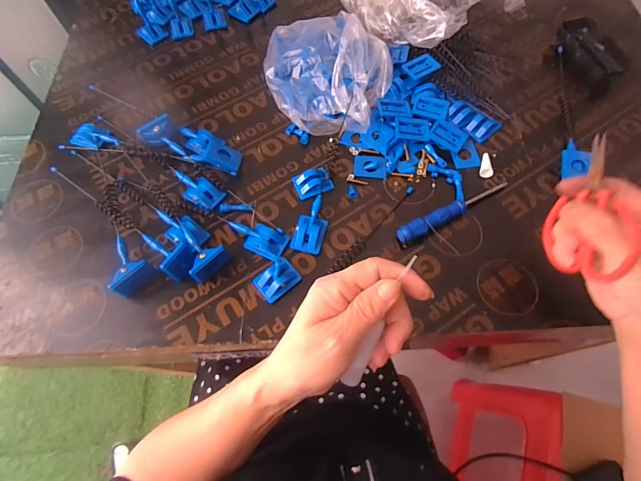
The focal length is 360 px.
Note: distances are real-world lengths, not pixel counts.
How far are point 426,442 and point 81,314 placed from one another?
0.493 metres

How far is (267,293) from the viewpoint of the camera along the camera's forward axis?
1.275 ft

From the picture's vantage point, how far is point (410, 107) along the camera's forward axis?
0.484 metres

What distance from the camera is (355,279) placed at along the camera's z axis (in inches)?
10.13

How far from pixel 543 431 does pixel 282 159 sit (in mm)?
651

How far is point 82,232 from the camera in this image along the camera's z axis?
0.435 meters

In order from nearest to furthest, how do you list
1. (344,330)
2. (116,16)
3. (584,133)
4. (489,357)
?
(344,330) < (584,133) < (116,16) < (489,357)

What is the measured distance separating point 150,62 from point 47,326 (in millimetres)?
404

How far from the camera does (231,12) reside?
59.1cm

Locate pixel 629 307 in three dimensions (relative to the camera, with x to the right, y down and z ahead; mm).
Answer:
(246, 54, 287)

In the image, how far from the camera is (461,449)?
911mm

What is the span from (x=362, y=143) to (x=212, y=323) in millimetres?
288

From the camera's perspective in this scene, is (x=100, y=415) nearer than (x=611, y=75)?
No

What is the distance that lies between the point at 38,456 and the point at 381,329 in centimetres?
131.5

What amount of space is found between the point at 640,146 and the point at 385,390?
18.42 inches

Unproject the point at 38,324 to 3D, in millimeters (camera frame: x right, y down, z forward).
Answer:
(-306, 91, 391)

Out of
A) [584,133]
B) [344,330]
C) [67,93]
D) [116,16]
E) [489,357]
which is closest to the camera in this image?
[344,330]

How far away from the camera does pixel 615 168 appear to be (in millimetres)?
451

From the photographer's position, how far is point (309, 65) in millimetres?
487

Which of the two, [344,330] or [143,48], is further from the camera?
[143,48]

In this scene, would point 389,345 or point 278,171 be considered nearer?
point 389,345

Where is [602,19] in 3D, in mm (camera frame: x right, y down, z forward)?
(442, -347, 566)

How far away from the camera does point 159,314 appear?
390mm
